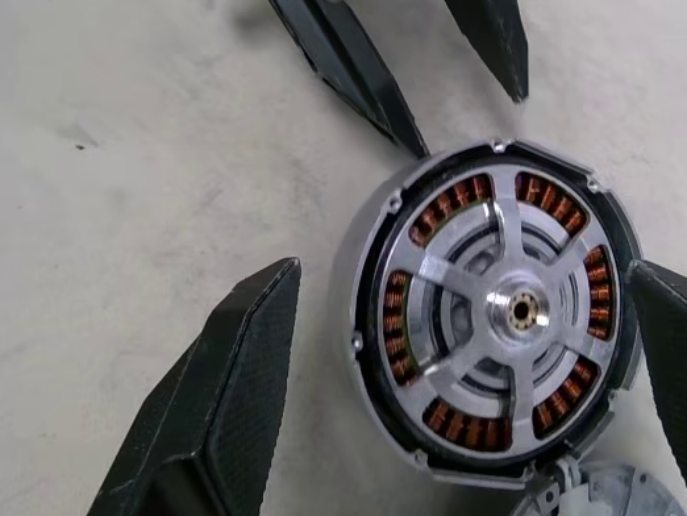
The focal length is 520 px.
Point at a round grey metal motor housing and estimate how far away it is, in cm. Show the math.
Location: (491, 342)
Edges: (449, 152), (542, 467)
Size in pixels = sqrt((542 - 449)^2 + (467 - 152)^2) = 328 px
Actual size ≈ 8.2 cm
Depth = focal length * actual size / size in pixels = 520 * 8.2 / 328 = 13.0 cm
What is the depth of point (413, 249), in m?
0.122
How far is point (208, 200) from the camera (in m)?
0.151
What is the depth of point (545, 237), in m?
0.134
